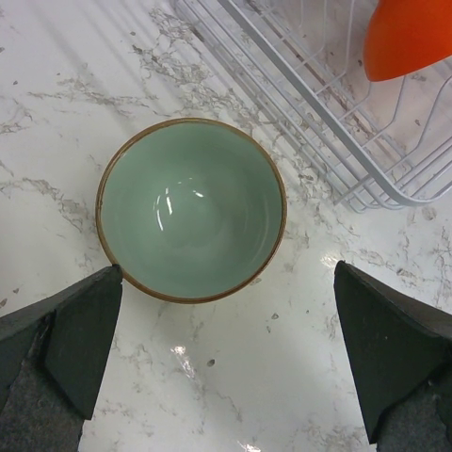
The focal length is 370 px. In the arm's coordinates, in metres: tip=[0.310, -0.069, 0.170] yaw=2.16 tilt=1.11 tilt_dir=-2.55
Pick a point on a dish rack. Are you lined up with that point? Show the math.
Dish rack: pixel (392, 143)
Where the gripper would land if lowered straight down: (230, 286)
Offset right in the picture: about 0.146 m
Offset up in the picture: about 0.134 m
Picture right, in the arm's axes = (cos(yaw), sin(yaw)) = (cos(2.16), sin(2.16)) = (-0.556, 0.831)
Picture up, in the arm's axes = (-sin(yaw), cos(yaw)) = (-0.831, -0.556)
Move = offset right * picture right + offset up * picture up = 0.146 * (-0.556, 0.831) + 0.134 * (-0.831, -0.556) = (-0.193, 0.047) m
Target = tip + move = (0.310, -0.069) + (-0.193, 0.047) = (0.117, -0.022) m
Length of the move = sqrt((-0.193)^2 + 0.047^2) = 0.199 m
Lined up (within 0.02 m)? 0.199 >= 0.02, so no
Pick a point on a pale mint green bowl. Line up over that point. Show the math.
Pale mint green bowl: pixel (191, 201)
Where the gripper would land if lowered straight down: (230, 286)
Offset right in the picture: about -0.030 m
Offset up in the picture: about 0.068 m
Picture right, in the arm's axes = (cos(yaw), sin(yaw)) = (cos(2.16), sin(2.16)) = (-0.556, 0.831)
Picture up, in the arm's axes = (-sin(yaw), cos(yaw)) = (-0.831, -0.556)
Move = offset right * picture right + offset up * picture up = -0.030 * (-0.556, 0.831) + 0.068 * (-0.831, -0.556) = (-0.040, -0.063) m
Target = tip + move = (0.310, -0.069) + (-0.040, -0.063) = (0.270, -0.132) m
Length of the move = sqrt((-0.040)^2 + (-0.063)^2) = 0.075 m
Lined up before the move (within 0.02 m)? 0.075 >= 0.02, so no
